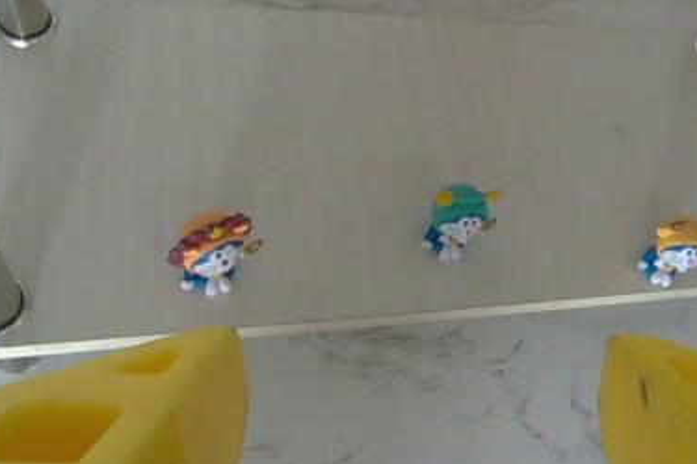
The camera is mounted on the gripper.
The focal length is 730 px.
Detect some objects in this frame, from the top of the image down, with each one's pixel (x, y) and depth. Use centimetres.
toy figurine with green hat: [460, 212]; 35.9 cm
toy figurine with yellow hat: [209, 249]; 31.3 cm

